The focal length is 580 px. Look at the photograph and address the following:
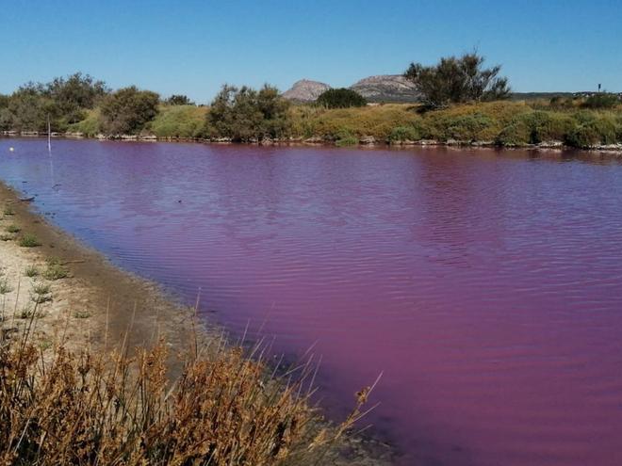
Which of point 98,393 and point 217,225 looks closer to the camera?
point 98,393

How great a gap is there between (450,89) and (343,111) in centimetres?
1036

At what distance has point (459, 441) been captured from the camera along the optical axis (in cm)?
424

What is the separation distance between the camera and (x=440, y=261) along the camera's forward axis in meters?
9.46

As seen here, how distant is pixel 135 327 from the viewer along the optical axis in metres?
6.28

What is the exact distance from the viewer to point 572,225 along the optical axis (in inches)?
493

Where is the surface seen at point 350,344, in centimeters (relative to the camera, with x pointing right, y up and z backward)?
(41, -115, -605)

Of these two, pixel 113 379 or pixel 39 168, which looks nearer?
pixel 113 379

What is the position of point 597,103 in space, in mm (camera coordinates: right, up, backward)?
(24949, 11308, -50200)

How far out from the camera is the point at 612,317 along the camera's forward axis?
6.70 metres

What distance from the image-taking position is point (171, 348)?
5533mm

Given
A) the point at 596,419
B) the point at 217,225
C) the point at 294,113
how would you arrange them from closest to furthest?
the point at 596,419
the point at 217,225
the point at 294,113

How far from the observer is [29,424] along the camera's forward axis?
244cm

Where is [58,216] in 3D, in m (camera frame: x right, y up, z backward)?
(-6.13, 0.39, -14.34)

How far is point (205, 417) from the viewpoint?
8.40 feet

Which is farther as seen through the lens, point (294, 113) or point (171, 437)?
point (294, 113)

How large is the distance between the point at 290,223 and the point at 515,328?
7338 millimetres

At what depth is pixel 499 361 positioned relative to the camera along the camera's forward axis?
5.55 metres

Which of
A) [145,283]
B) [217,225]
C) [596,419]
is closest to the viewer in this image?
[596,419]

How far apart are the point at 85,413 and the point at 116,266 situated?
6926mm

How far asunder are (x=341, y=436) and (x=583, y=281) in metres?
5.51

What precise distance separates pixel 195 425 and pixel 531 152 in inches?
1558

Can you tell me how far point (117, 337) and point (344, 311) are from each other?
2616 millimetres
